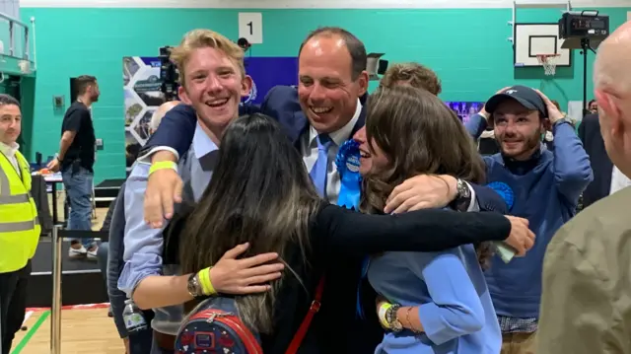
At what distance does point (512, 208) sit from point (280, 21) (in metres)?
9.11

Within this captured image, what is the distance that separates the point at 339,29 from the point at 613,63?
126cm

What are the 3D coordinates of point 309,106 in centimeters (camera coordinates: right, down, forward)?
(-2, -23, 198)

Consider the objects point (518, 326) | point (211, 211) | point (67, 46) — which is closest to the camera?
point (211, 211)

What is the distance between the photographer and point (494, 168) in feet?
8.38

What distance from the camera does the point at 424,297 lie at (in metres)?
1.43

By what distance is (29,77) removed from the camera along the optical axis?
10.7m

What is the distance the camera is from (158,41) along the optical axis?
35.6 feet

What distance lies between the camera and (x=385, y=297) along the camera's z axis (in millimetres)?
1481

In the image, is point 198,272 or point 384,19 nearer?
point 198,272

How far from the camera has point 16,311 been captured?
13.3ft

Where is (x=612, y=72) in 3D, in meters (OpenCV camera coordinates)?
(0.41, -0.15, 0.84)

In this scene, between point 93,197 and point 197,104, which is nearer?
point 197,104

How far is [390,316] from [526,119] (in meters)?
1.33

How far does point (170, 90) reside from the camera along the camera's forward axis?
15.4ft

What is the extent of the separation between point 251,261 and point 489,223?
1.88 ft

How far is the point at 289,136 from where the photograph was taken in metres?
2.00

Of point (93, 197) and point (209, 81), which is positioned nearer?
point (209, 81)

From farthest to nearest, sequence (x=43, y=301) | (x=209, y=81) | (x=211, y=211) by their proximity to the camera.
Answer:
(x=43, y=301), (x=209, y=81), (x=211, y=211)

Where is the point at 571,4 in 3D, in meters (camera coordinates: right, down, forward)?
(4.72, -3.18, 11.17)

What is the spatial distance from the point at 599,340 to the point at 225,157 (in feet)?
3.22

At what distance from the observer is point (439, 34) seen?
11188 mm

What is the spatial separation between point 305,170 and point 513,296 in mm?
1298
